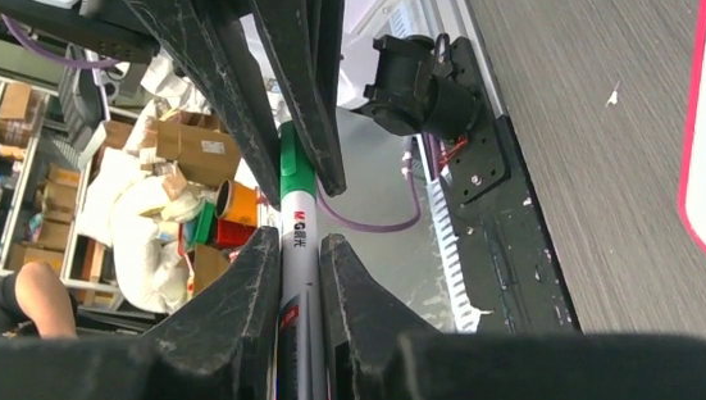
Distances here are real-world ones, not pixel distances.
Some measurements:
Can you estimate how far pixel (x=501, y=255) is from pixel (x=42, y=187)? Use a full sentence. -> The vector from pixel (x=42, y=187) to pixel (x=501, y=255) has a length of 4178 mm.
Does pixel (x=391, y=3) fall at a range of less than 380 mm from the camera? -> No.
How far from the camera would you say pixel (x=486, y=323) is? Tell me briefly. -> Looking through the camera, pixel (x=486, y=323) is about 543 mm away.
